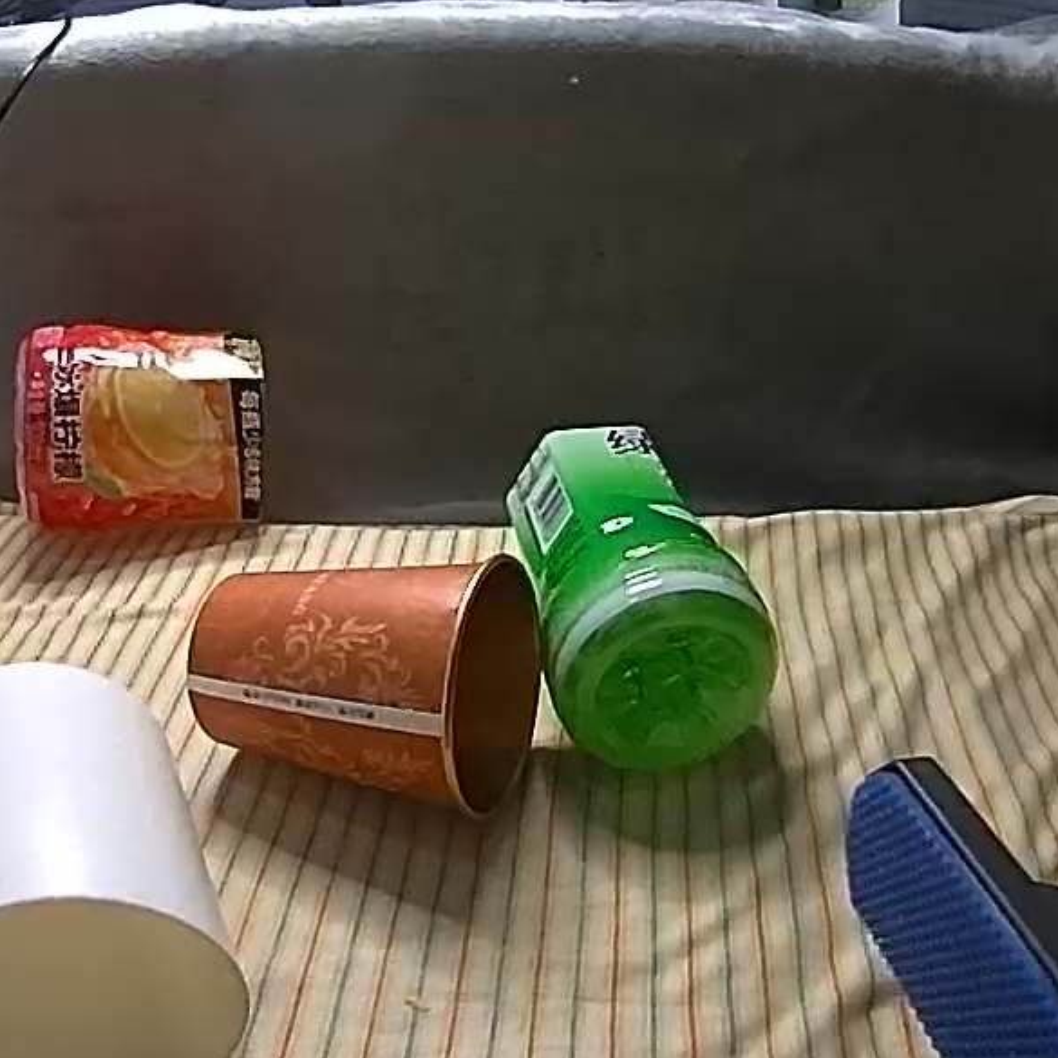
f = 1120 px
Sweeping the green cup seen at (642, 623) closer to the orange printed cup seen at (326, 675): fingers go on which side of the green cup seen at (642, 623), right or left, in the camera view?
right

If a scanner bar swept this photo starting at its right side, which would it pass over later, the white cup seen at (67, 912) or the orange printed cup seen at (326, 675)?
the white cup

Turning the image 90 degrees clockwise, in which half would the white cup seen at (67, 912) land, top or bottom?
top

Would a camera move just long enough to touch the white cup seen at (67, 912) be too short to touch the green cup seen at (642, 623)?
yes

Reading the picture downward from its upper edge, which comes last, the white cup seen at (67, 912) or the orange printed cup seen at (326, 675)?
the white cup

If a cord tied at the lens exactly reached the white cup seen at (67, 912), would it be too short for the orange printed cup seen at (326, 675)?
yes

